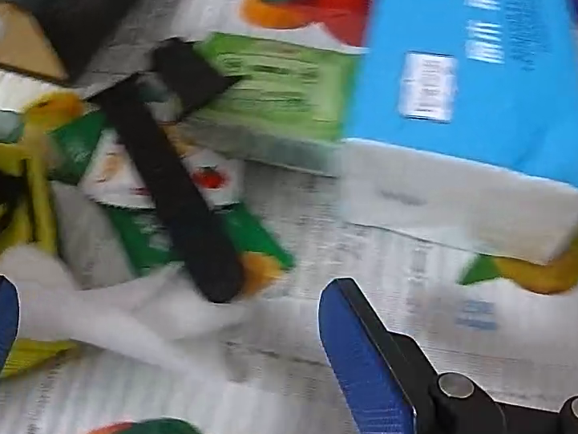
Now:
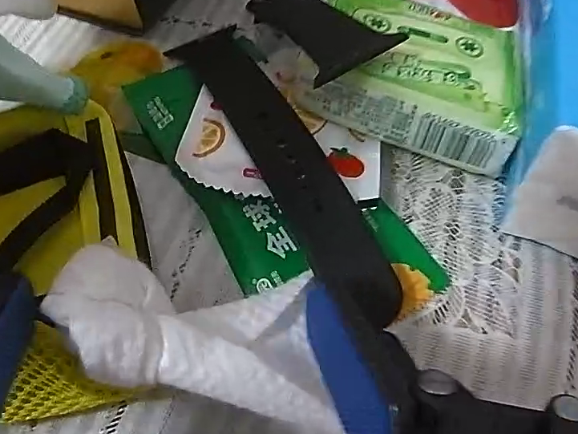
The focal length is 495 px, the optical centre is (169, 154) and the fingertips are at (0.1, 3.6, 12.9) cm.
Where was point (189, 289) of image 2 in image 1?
[98, 279]
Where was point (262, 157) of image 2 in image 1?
[145, 179]
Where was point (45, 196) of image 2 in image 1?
out of view
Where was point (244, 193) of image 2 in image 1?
[134, 207]
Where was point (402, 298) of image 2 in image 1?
[245, 276]
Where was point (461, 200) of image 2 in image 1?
[312, 198]
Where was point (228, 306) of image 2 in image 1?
[118, 286]
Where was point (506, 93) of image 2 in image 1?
[338, 110]
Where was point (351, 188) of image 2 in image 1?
[210, 197]
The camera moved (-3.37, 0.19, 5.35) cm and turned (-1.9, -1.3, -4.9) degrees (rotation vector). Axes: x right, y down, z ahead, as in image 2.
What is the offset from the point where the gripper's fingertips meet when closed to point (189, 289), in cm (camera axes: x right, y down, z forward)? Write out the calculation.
Match in image 1: (98, 279)
Lens distortion: small
Corrected for the turn = (98, 279) rotated by (1.9, 1.3, 4.9) degrees = (100, 255)
Parallax in x = 100 - 189 = -89 px
Pixels from centre = 100 - 169 = -69 px
Depth = (focal length * move right - pixels from centre * move ahead) / parallax = (495 * (-3.37) - (-69) * 5.35) / (-89) = (-1668.15 - (-369.15)) / (-89) = -1299 / (-89) = 14.6 cm
Right of the camera = (x - centre x) * depth / focal length = (189 - 169) * 14.6 / 495 = 0.6 cm
Down from the camera = (y - centre y) * depth / focal length = (289 - 154) * 14.6 / 495 = 4.0 cm
From the fingertips = (right, down, depth) - fingertips = (0.6, 4.0, 14.6) - (0.1, 3.6, 12.9) = (0.5, 0.4, 1.7) cm
Between the fingers? no
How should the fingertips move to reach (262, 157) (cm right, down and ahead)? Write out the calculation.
Match in image 1: (145, 179)
Lens distortion: small
Corrected for the turn = (145, 179) rotated by (1.9, 1.3, 4.9) degrees = (155, 161)
Parallax in x = 155 - 262 = -107 px
Pixels from centre = 155 - 169 = -14 px
Depth = (focal length * move right - pixels from centre * move ahead) / parallax = (495 * (-3.37) - (-14) * 5.35) / (-107) = (-1668.15 - (-74.9)) / (-107) = -1593.25 / (-107) = 14.9 cm
Right of the camera = (x - centre x) * depth / focal length = (262 - 169) * 14.9 / 495 = 2.8 cm
Down from the camera = (y - centre y) * depth / focal length = (157 - 154) * 14.9 / 495 = 0.1 cm
From the fingertips = (right, down, depth) - fingertips = (2.8, 0.1, 14.9) - (0.1, 3.6, 12.9) = (2.7, -3.5, 2.0) cm
Between the fingers? no
